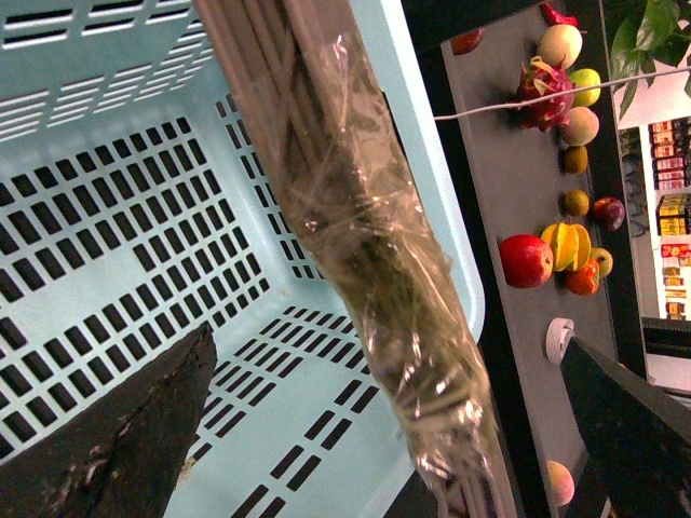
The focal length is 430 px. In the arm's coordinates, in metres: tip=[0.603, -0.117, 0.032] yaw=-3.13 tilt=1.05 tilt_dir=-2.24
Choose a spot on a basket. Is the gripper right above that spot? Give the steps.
Basket: at (145, 232)
Where the gripper would land: (34, 346)
Error right in the image ~ 0.057 m
Error up in the image ~ 0.090 m
Image right, in the arm's axes = (cos(yaw), sin(yaw)) = (cos(-3.13), sin(-3.13)) = (-1.000, -0.012)
Image up, in the arm's axes = (-sin(yaw), cos(yaw)) = (0.012, -1.000)
Move = error right * image right + error up * image up = 0.057 * (-1.000, -0.012) + 0.090 * (0.012, -1.000) = (-0.056, -0.091) m
New position = tip + move = (0.603, -0.117) + (-0.056, -0.091) = (0.547, -0.208) m
Length of the move = sqrt((-0.056)**2 + (-0.091)**2) = 0.107 m
Lined up (within 0.02 m)? 0.107 >= 0.02, so no
